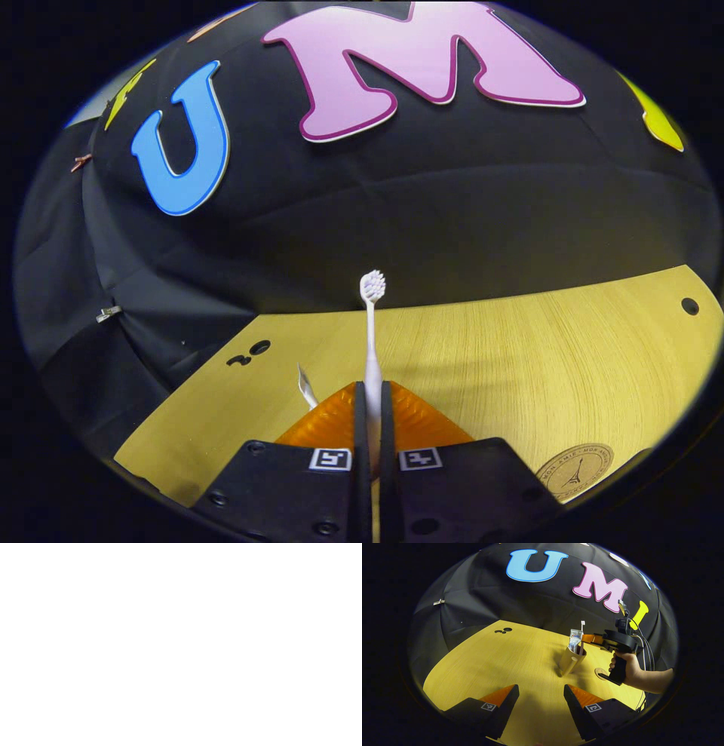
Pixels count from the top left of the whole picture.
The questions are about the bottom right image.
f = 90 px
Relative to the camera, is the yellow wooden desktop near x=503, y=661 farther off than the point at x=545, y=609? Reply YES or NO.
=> NO
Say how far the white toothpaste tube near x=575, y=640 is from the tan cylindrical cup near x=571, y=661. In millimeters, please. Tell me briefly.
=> The white toothpaste tube near x=575, y=640 and the tan cylindrical cup near x=571, y=661 are 98 millimeters apart.
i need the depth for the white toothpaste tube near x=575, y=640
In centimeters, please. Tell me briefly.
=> In this image, the depth of the white toothpaste tube near x=575, y=640 is roughly 30.9 centimeters.
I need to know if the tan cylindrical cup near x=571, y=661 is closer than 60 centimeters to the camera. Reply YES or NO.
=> YES
